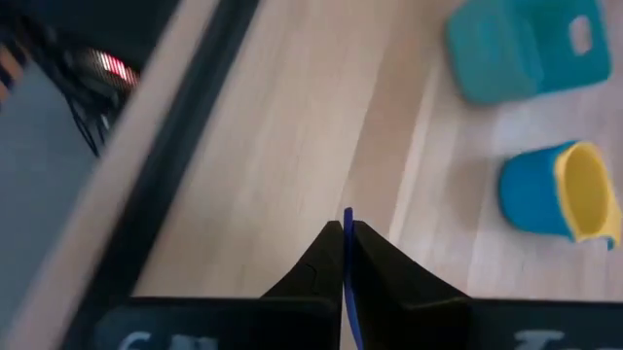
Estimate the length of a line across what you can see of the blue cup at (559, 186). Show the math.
Real size: about 7.5 cm
Edges: (559, 145), (559, 235)
Apparent size = 235 - 145 = 90 px
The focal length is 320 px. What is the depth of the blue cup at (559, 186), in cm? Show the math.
Depth = focal length * real size / apparent size = 320 * 7.5 / 90 = 26.7 cm
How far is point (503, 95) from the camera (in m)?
0.26
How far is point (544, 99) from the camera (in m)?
0.34
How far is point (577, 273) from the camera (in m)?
0.34
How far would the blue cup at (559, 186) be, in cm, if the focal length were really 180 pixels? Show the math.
Depth = focal length * real size / apparent size = 180 * 7.5 / 90 = 15.0 cm
